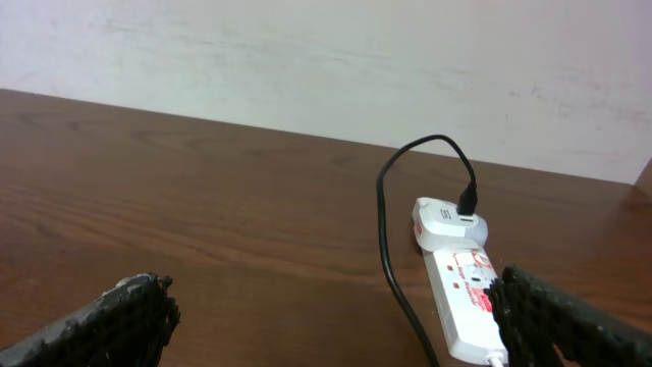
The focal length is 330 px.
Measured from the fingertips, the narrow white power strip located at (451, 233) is 282 millimetres away.
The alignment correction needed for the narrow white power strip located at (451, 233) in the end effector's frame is 132 millimetres right and 120 millimetres down.
